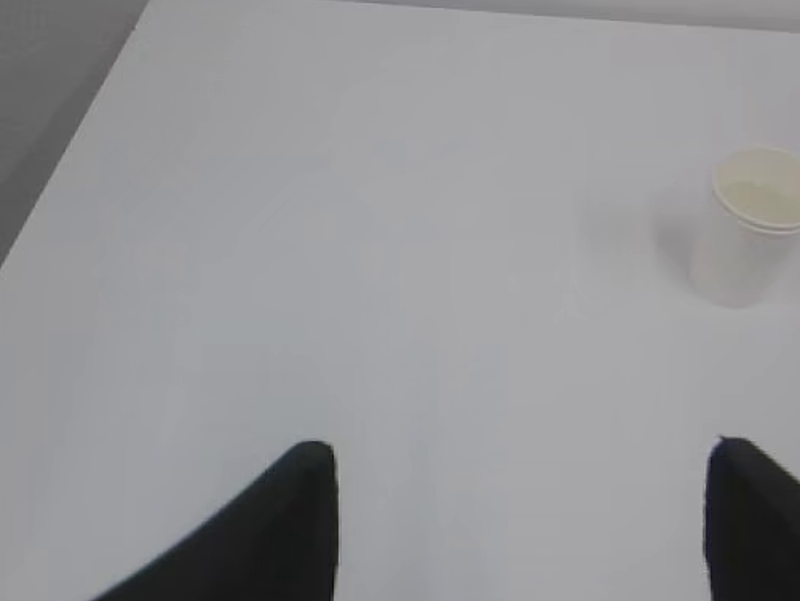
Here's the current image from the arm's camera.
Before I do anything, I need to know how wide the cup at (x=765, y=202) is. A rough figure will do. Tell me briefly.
I'd put it at 56 mm.
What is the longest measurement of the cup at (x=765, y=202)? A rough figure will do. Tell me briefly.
It's 103 mm long.
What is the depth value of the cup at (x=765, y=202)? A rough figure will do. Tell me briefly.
500 mm from the camera.
